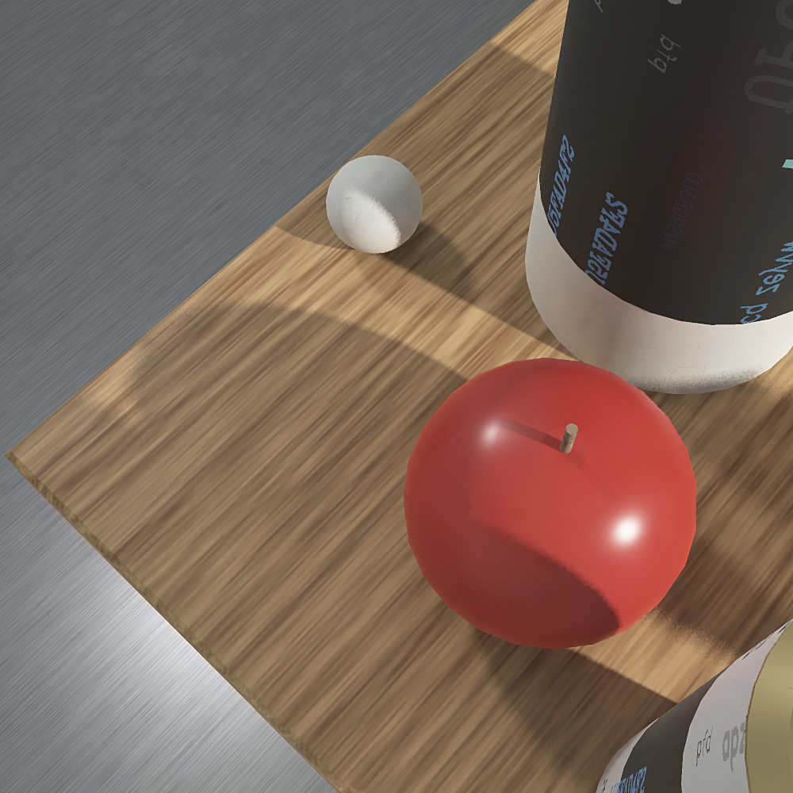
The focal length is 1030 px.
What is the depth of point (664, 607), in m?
0.271
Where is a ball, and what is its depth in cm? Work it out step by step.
Pixel: (374, 204)
Endpoints: (374, 155), (374, 253)
Apparent size = 253 - 155 = 98 px
True size ≈ 2.8 cm
Depth = focal length · true size / apparent size = 1030 · 2.8 / 98 = 29.4 cm
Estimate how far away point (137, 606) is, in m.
1.222
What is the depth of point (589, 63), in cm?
22.0
